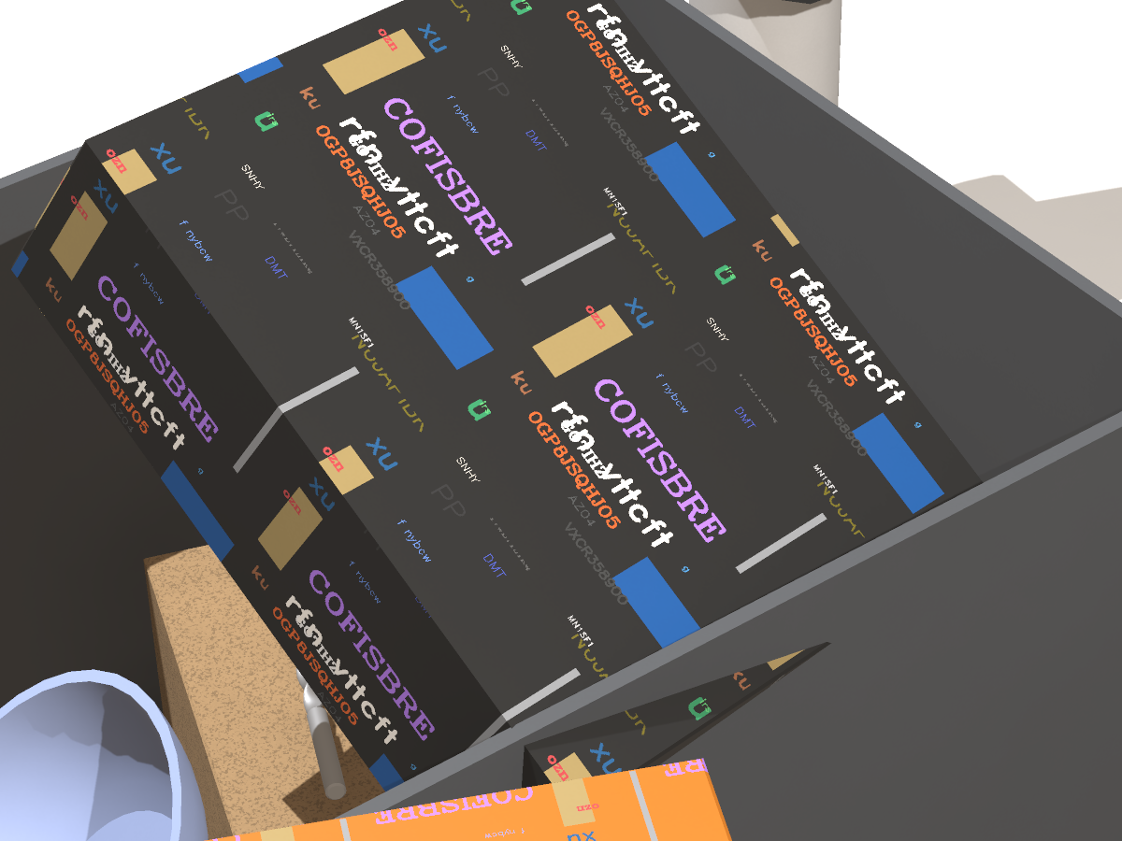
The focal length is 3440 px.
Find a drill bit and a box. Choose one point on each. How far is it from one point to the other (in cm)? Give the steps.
Drill bit: at (323, 743), depth: about 91.1 cm
Box: at (480, 372), depth: about 80.0 cm
Gap across the image: about 10.6 cm
Depth gap = 91.1 - 80.0 = 11.1 cm
Distance = sqrt(gap across the image^2 + depth gap^2) = sqrt(10.6^2 + 11.1^2) = 15.3 cm
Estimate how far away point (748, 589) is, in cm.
80.3
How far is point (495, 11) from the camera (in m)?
0.86
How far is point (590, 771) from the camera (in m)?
0.76
